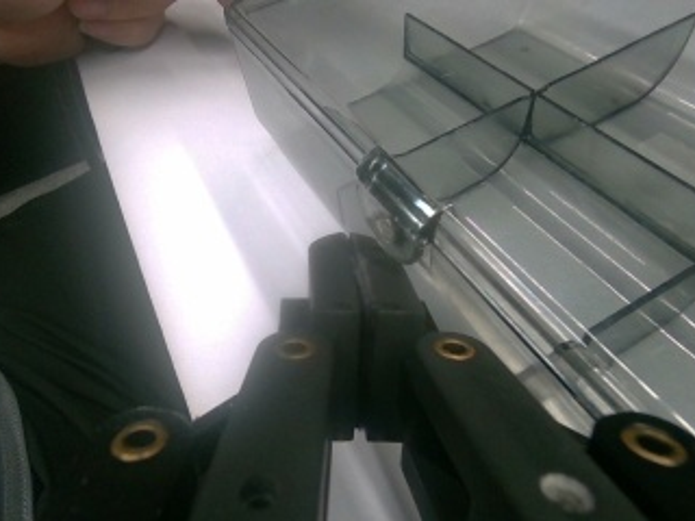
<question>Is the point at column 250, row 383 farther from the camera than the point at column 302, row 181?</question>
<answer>no</answer>
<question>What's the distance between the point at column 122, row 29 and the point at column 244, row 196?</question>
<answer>13.0 centimeters</answer>
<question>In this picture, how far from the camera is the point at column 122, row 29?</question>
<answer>21.5 centimeters</answer>
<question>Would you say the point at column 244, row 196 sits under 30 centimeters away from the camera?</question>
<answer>yes</answer>
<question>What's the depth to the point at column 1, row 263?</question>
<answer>26.6 centimeters</answer>
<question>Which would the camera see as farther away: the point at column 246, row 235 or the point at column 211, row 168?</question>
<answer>the point at column 211, row 168</answer>
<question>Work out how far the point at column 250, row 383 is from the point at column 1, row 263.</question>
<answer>28.0 centimeters</answer>
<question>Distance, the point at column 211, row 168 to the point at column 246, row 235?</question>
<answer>3.8 centimeters</answer>
